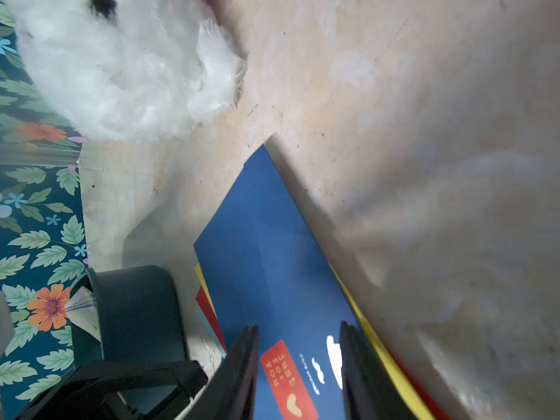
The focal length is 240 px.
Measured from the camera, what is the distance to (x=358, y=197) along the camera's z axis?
4.25 inches

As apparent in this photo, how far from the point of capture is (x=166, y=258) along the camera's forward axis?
0.276 meters

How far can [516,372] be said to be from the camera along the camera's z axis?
0.074 meters

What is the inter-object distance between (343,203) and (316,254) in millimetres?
28

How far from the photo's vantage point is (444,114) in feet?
0.272

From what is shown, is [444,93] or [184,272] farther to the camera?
[184,272]

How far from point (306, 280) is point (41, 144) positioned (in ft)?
2.783

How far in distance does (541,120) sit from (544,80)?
11 mm

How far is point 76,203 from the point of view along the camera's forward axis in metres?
0.716

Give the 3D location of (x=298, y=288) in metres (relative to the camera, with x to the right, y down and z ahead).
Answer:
(0.010, 0.038, 0.123)

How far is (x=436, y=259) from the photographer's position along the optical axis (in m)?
0.087

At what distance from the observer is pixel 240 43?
0.162m

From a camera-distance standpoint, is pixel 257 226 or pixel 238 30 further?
pixel 238 30

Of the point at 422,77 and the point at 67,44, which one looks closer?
the point at 422,77

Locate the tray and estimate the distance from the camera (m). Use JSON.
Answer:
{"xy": [138, 312], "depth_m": 0.231}

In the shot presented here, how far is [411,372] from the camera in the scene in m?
0.096

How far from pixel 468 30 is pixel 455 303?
0.090m

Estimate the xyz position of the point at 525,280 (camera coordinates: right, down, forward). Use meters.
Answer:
(0.077, 0.021, 0.071)
